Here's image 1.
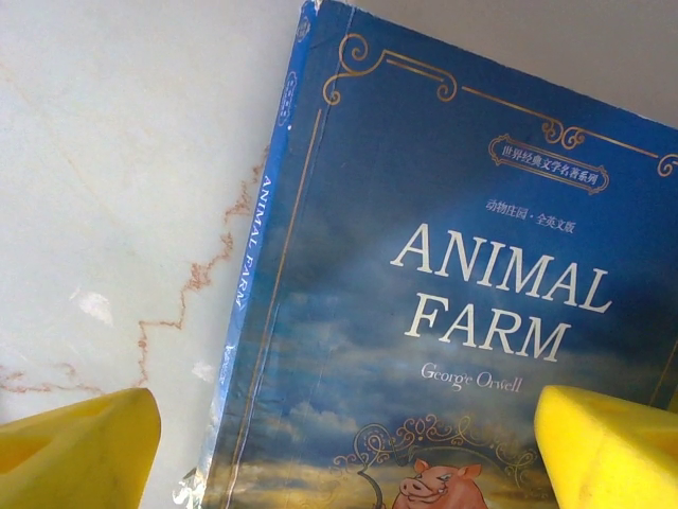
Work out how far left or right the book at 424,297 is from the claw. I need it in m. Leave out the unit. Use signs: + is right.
0.022
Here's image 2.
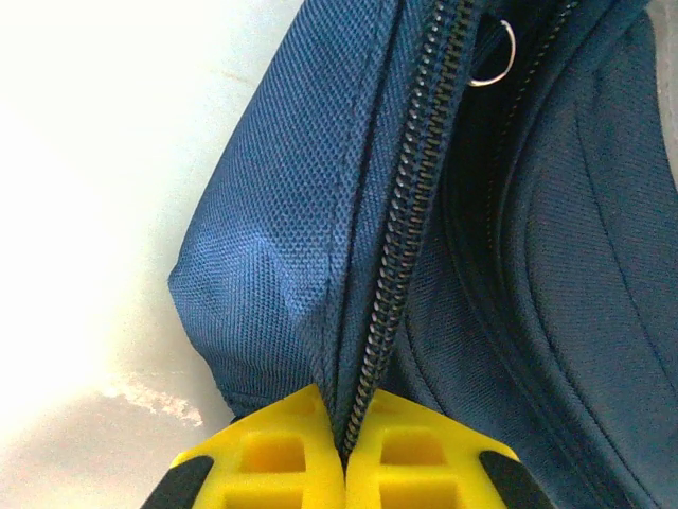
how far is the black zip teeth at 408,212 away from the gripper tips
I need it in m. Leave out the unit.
0.051
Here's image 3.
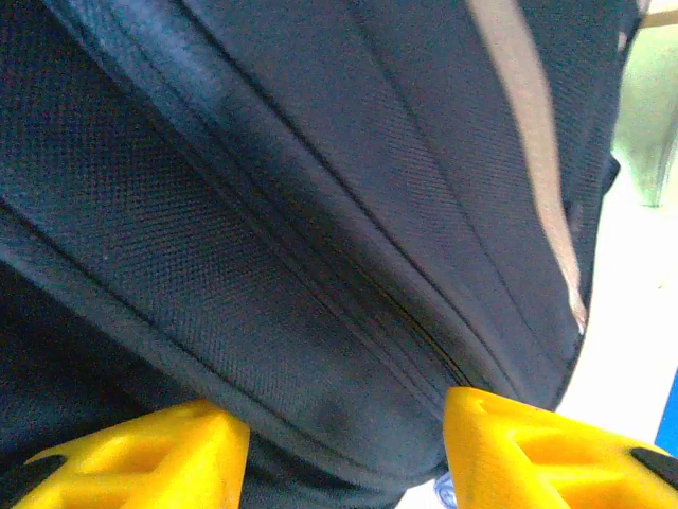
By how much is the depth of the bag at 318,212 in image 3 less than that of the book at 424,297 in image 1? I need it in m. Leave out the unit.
0.040
